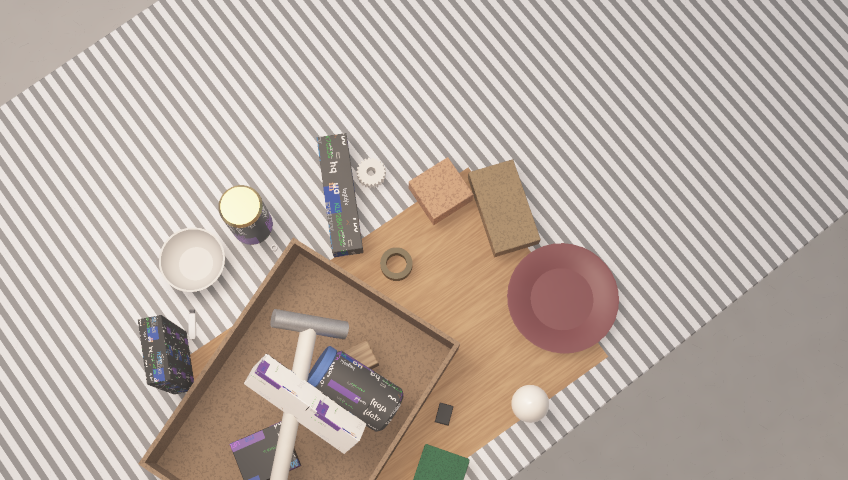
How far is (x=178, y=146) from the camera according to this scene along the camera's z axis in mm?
1722

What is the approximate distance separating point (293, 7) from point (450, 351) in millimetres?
645

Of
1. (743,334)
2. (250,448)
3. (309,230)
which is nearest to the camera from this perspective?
(250,448)

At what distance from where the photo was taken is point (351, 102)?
5.712 feet

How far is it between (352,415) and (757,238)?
70.3 centimetres

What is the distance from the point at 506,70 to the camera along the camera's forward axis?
1.755 m

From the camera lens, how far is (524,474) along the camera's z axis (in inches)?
96.25

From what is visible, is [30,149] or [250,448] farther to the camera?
[30,149]

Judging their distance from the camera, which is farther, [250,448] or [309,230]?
[309,230]

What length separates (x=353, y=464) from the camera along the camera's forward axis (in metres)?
1.607

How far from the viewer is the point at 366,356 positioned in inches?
63.13

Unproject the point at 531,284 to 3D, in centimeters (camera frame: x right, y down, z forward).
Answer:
(16.9, 7.0, 166.8)

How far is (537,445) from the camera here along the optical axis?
5.307 feet

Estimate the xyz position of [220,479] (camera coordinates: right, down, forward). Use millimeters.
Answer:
(-307, 361, 1600)

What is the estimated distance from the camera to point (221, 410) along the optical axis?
1.624 meters

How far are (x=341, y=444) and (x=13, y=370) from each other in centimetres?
53.4

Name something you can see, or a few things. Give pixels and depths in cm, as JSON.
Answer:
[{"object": "box", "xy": [503, 208], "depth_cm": 166.7}, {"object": "jar", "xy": [356, 388], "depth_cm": 152.8}]

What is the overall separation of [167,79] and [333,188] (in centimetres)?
34.5
